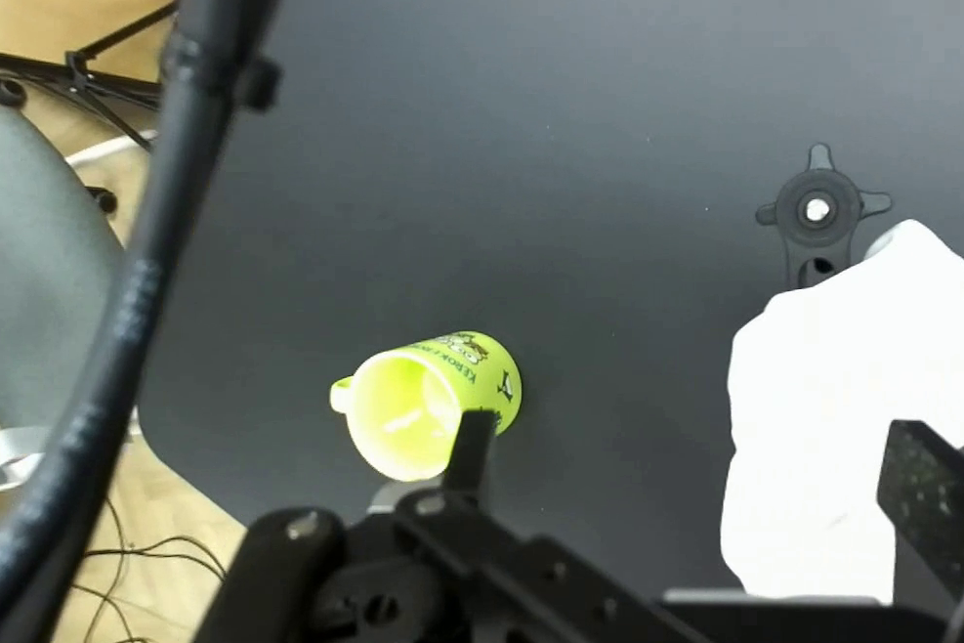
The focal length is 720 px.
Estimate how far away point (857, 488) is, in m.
0.24
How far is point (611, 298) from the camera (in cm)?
49.6
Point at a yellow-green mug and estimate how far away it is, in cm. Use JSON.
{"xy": [403, 421], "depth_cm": 48.7}
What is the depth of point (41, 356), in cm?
116.5
